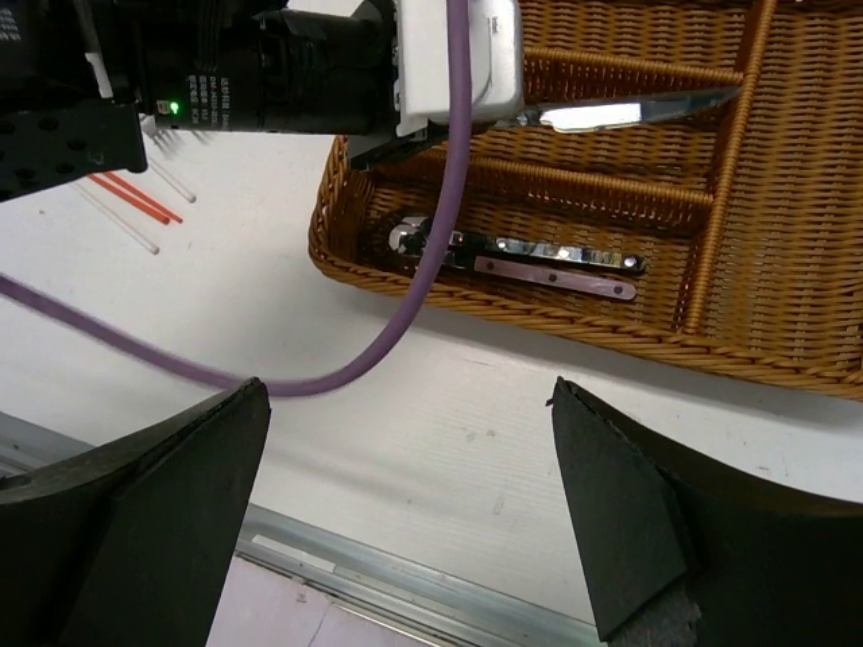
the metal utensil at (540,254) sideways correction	right: 84mm
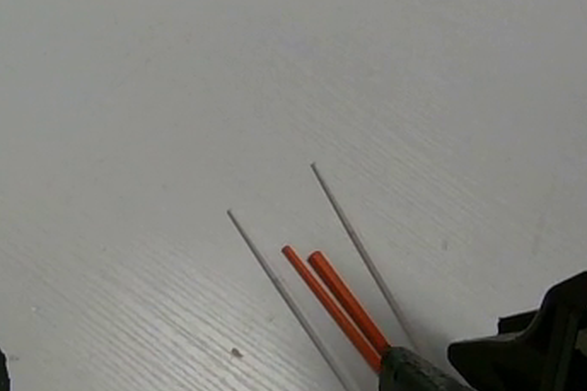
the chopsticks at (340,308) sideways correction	right: 78mm
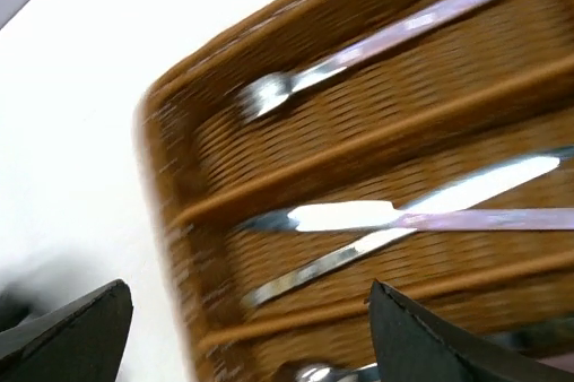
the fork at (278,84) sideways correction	right: 12mm
